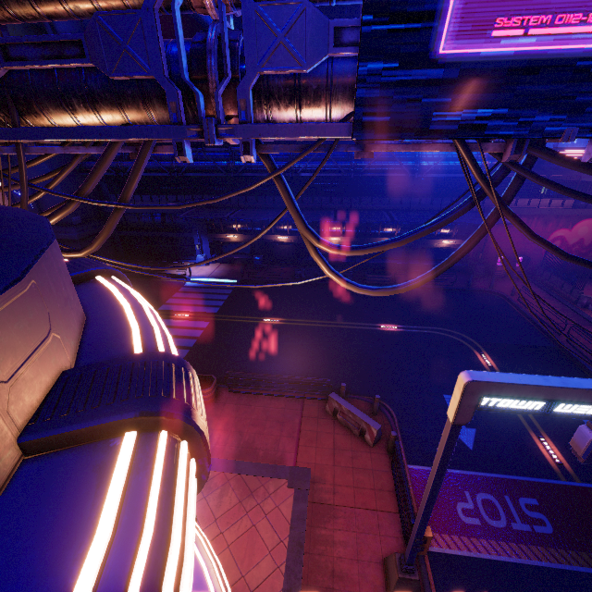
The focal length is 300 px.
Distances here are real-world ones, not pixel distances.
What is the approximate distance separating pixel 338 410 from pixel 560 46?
12261 mm

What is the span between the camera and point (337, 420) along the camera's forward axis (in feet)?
42.2

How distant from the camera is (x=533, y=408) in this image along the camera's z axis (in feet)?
16.0

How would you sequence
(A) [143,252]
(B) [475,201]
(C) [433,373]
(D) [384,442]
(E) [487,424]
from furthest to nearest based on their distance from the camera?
(A) [143,252] → (C) [433,373] → (E) [487,424] → (D) [384,442] → (B) [475,201]

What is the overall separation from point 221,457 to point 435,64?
12.7 m

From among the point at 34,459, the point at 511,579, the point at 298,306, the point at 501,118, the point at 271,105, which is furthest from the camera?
the point at 298,306

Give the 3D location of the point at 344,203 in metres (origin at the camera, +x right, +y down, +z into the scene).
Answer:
(4.32, -8.28, 26.36)

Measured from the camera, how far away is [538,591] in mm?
8031

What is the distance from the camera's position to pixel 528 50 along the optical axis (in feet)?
11.3

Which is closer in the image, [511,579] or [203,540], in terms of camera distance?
[203,540]

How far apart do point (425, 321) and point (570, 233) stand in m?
16.6

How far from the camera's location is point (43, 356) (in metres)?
1.52

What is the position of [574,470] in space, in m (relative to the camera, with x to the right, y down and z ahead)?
(10.38, 6.49, 11.02)

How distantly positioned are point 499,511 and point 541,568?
1501 mm

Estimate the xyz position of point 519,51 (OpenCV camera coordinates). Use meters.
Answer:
(2.60, -2.85, 3.45)

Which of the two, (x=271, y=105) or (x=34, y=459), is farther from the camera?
(x=271, y=105)

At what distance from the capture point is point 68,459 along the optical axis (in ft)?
4.25

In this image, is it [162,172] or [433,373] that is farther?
[162,172]

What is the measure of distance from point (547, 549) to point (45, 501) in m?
13.3

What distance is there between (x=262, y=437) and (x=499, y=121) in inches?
482

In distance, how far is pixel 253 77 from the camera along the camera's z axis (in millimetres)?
4168

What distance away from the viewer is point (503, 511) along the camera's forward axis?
9805 millimetres

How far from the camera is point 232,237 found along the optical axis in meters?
28.9
